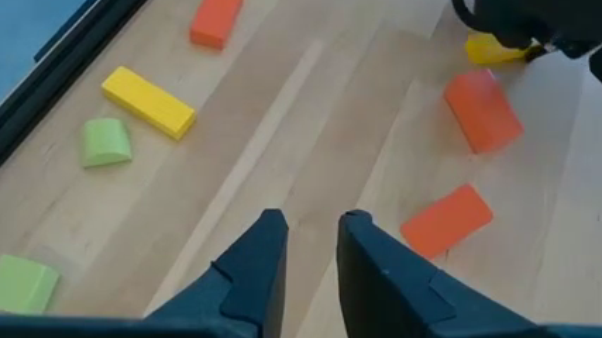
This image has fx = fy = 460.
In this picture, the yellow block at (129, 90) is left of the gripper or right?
left
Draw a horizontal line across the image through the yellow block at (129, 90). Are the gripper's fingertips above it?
no
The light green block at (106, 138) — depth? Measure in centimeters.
32.9
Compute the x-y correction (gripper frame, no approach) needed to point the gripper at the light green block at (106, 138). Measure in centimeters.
12.8 left, 4.7 down
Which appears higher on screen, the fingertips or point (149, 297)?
the fingertips
